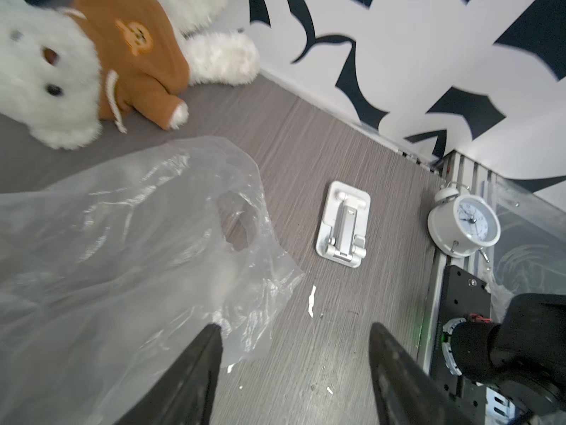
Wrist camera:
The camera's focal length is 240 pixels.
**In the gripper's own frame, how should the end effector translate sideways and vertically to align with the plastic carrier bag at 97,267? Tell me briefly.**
Move the gripper 21.4 centimetres left and 9.0 centimetres down.

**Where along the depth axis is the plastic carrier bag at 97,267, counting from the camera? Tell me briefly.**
Looks like 26.4 centimetres.

